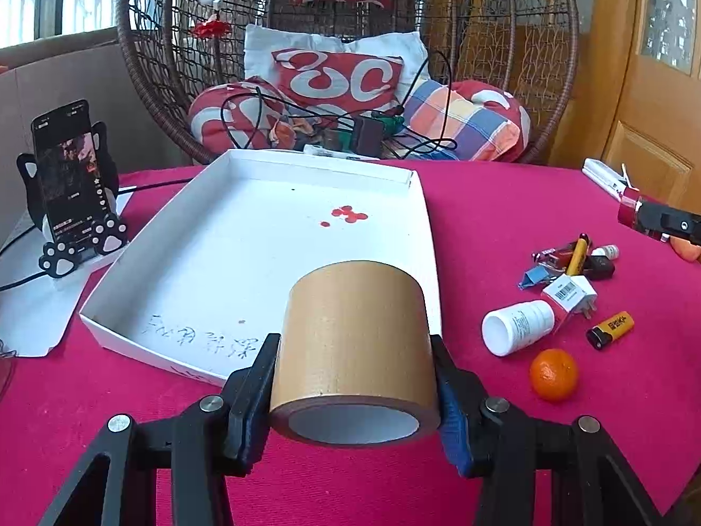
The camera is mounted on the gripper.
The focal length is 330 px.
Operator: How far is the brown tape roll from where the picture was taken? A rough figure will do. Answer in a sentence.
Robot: The image puts the brown tape roll at a depth of 8 centimeters.
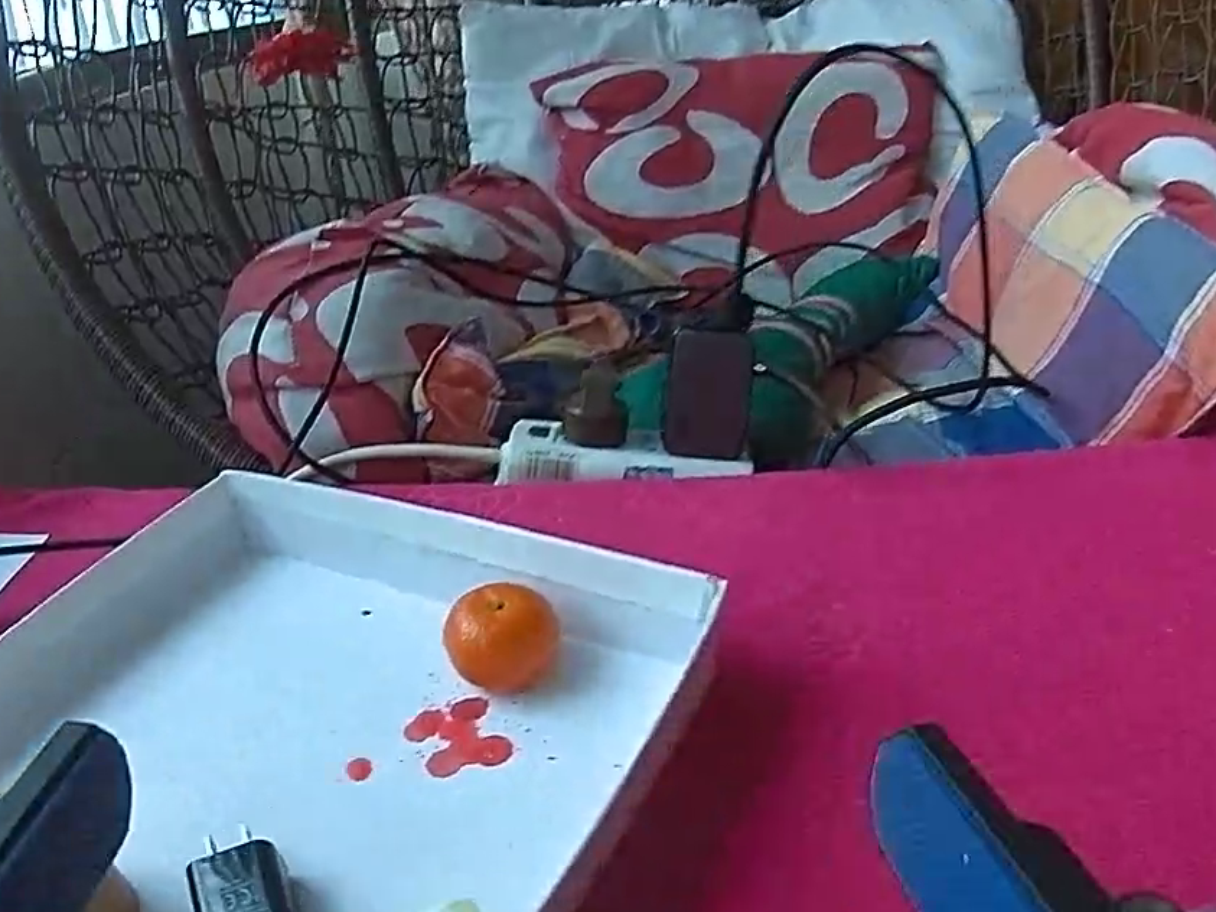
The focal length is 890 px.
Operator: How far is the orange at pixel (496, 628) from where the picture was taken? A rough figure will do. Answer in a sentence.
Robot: The image puts the orange at pixel (496, 628) at a depth of 30 centimeters.
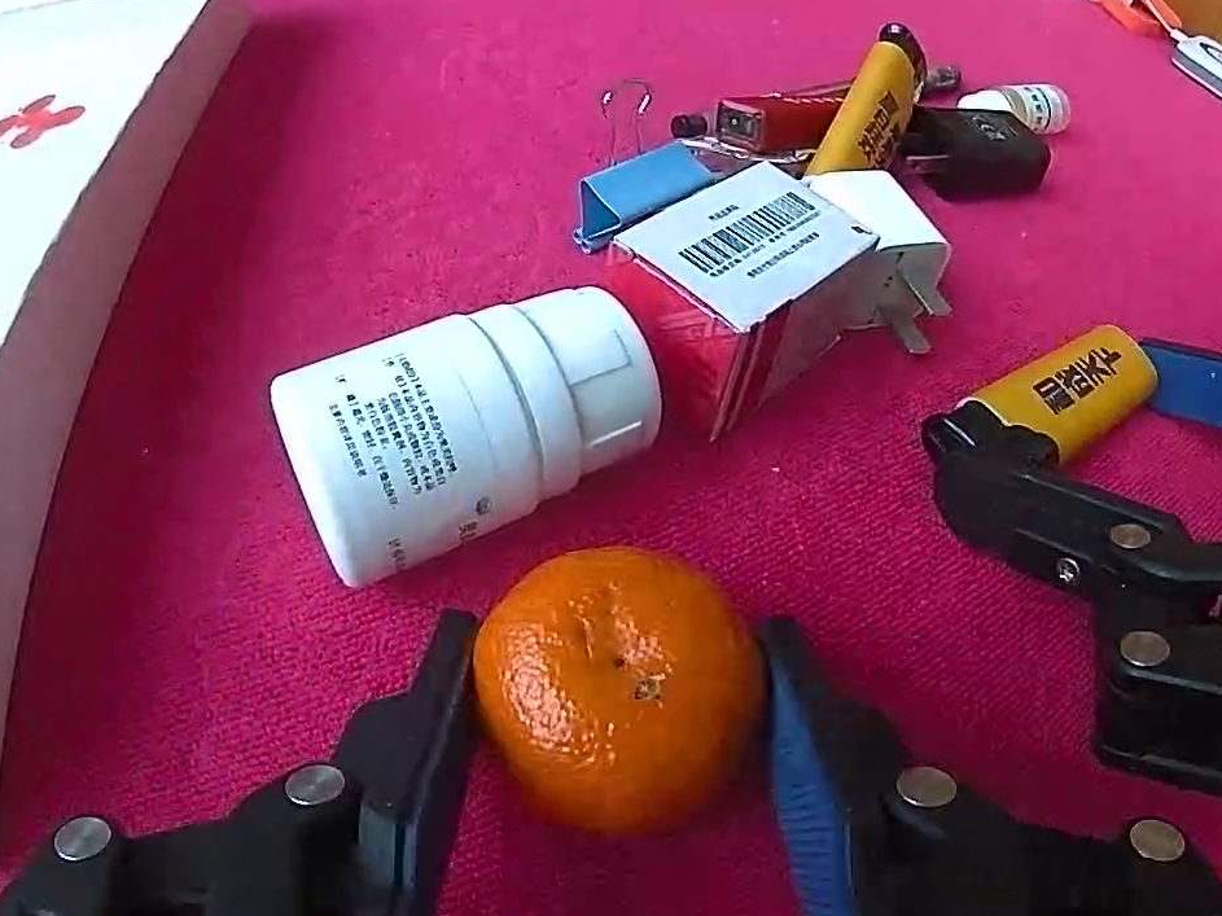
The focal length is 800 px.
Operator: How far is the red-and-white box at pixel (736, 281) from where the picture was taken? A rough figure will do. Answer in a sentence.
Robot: The image puts the red-and-white box at pixel (736, 281) at a depth of 14 centimeters.
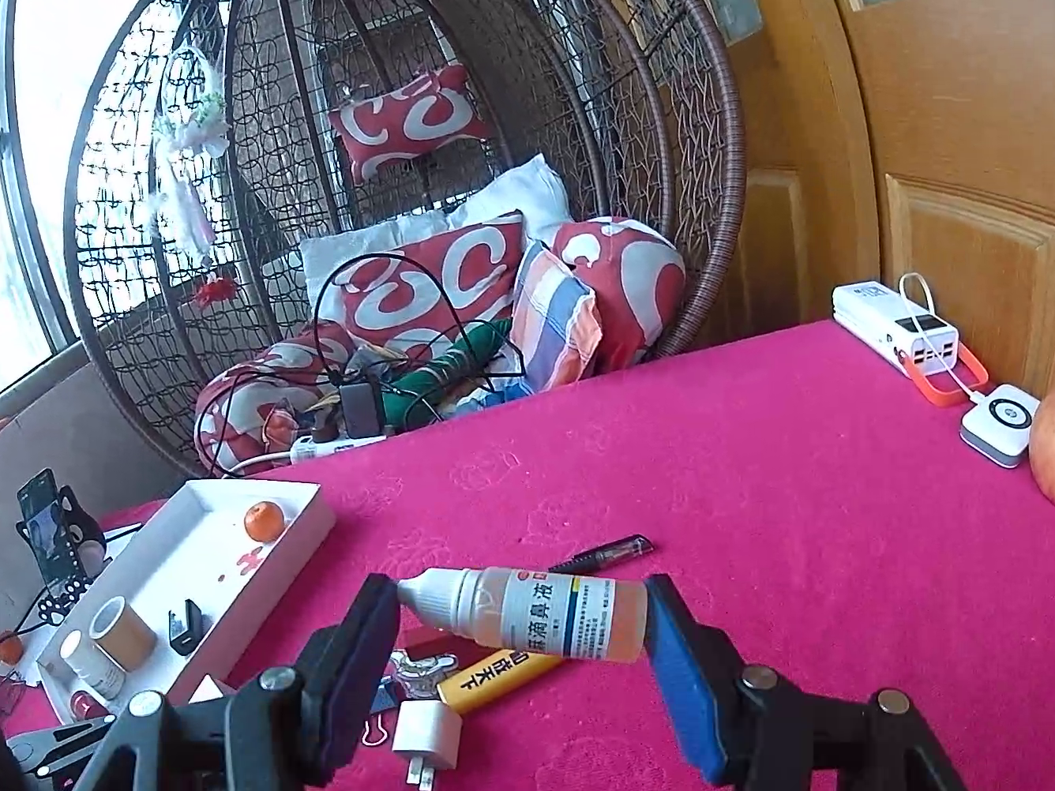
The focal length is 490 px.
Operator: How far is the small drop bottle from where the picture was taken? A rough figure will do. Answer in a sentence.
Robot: The image puts the small drop bottle at a depth of 11 centimeters.
